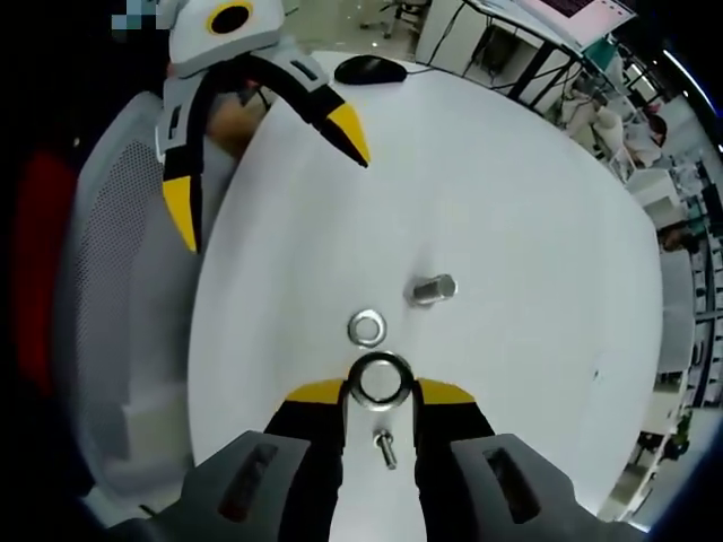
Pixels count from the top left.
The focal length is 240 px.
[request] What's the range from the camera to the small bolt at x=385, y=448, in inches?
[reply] 6.7 inches
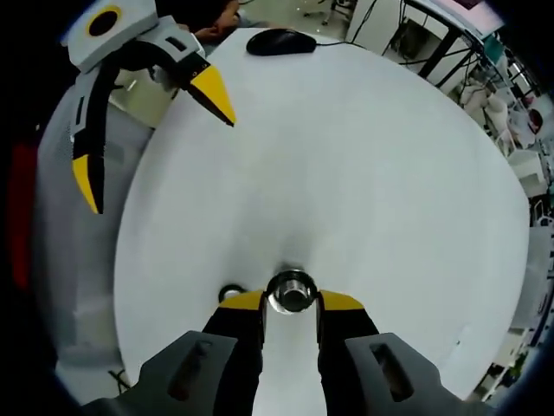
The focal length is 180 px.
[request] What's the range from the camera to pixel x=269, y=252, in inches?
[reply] 6.9 inches
